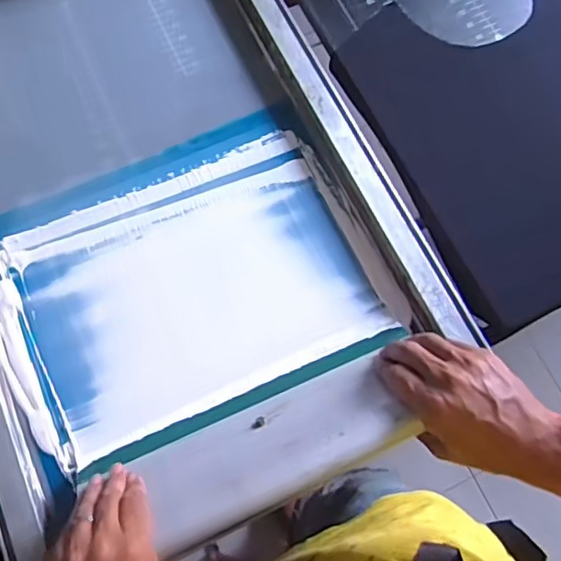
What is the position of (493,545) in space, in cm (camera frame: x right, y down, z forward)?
(17.7, 22.2, 53.0)

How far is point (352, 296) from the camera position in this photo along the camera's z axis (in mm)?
589

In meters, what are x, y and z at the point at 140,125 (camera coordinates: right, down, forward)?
(-0.162, -0.180, 0.610)

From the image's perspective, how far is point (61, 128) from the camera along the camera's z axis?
590 millimetres

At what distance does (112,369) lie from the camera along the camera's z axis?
0.544 m

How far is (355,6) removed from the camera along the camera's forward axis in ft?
2.206

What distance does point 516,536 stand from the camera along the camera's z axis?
1.801 ft

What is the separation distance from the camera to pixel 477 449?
0.452m

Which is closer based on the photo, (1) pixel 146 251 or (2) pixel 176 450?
(2) pixel 176 450

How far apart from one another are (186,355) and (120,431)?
9.3cm

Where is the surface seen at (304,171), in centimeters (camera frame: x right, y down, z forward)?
(2.1, -12.4, 61.2)

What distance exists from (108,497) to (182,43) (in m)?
0.489

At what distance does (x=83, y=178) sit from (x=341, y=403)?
35.0 cm

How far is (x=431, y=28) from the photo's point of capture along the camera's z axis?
0.670m

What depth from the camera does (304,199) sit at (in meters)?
0.606

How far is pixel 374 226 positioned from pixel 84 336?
0.312 m

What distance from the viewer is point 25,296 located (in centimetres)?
54.2

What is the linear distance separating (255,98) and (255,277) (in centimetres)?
21.2

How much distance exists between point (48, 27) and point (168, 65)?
147mm
